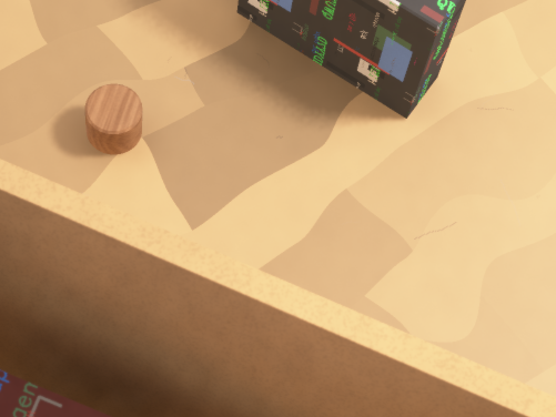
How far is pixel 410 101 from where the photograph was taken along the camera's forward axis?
25.03 inches

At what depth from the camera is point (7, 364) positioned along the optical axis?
0.520 m

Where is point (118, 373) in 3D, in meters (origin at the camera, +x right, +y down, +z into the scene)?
(-0.051, 0.052, 0.475)

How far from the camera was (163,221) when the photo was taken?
0.620 meters

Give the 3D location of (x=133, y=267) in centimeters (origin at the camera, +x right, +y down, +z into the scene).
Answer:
(-3.8, 1.5, 38.9)

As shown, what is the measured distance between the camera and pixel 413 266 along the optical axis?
62.1cm

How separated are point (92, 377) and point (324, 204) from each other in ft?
0.557

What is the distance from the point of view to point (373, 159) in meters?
0.640

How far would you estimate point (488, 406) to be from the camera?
1.219ft

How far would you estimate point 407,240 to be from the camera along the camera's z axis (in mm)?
626

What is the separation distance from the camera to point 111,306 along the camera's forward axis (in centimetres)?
42.3
